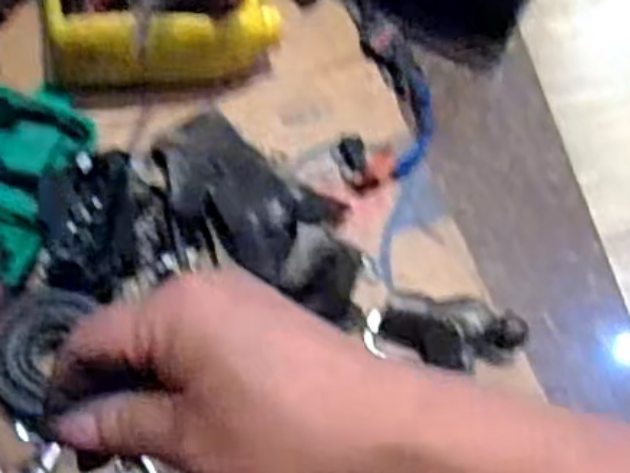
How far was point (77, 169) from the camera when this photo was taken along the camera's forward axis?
78.2 cm

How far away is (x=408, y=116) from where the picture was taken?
94.5cm

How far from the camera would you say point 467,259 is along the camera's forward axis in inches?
34.10

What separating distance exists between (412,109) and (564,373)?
304 mm

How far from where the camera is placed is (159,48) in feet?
2.769

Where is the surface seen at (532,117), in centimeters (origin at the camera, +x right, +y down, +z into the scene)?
(21.9, -11.8, 96.7)

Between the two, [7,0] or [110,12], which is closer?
[110,12]

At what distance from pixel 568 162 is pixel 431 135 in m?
0.140

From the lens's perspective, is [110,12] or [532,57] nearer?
[110,12]

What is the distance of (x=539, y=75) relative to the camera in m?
0.987

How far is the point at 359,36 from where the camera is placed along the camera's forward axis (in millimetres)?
970

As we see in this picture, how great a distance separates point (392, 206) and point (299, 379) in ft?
2.044

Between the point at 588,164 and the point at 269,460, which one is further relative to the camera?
the point at 588,164

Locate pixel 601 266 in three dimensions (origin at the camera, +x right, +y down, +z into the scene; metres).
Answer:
(0.270, 0.031, 0.892)

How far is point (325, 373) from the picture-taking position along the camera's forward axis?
0.883 feet

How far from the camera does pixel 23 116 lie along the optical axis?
0.874 metres

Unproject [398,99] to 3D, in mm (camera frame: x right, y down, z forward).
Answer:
(82, -138, 950)

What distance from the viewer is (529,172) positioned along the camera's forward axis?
3.075 feet

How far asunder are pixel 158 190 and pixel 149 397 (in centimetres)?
58.0

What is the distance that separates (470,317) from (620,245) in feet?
0.673

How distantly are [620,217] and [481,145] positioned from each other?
5.96 inches

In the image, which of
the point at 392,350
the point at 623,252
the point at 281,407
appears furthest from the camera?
the point at 623,252

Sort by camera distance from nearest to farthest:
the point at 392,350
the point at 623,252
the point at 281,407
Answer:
the point at 281,407
the point at 392,350
the point at 623,252
